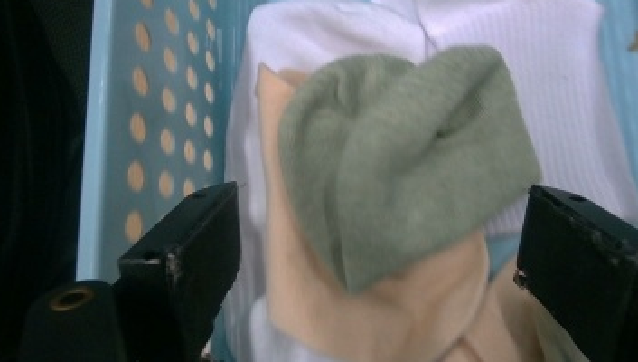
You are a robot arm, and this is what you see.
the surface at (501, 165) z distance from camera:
141 millimetres
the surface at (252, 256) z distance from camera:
169 millimetres
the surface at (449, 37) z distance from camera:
175 millimetres
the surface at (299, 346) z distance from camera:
159 millimetres
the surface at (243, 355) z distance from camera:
161 millimetres
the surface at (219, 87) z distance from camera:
182 millimetres
